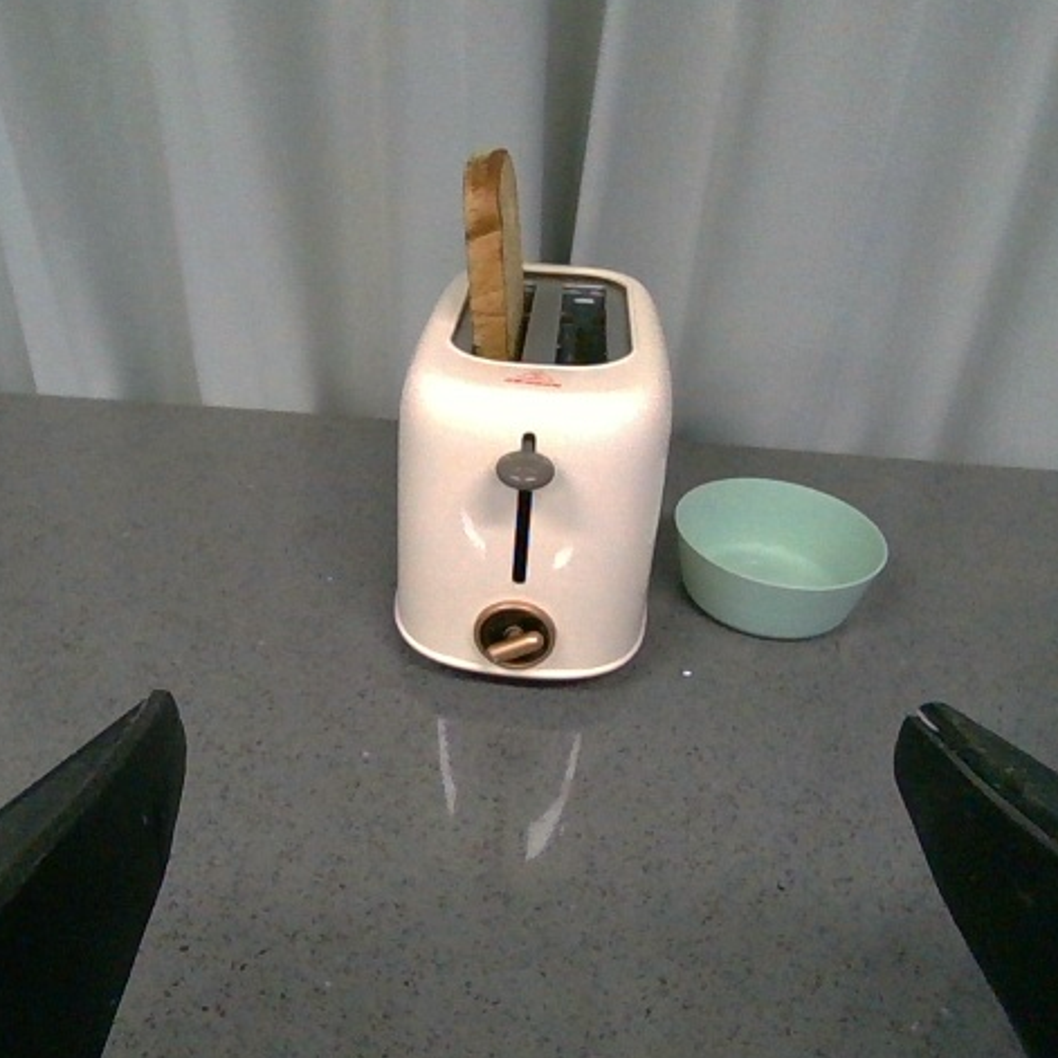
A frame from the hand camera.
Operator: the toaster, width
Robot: 12.0 centimetres
